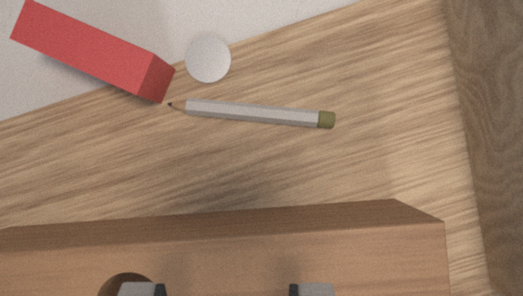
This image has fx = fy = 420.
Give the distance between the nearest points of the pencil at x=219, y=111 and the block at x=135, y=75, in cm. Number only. 0.4
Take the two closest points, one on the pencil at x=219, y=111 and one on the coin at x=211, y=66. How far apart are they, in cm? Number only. 0.9
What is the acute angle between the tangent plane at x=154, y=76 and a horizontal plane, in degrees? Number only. 90
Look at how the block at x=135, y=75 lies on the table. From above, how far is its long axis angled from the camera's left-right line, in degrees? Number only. 24
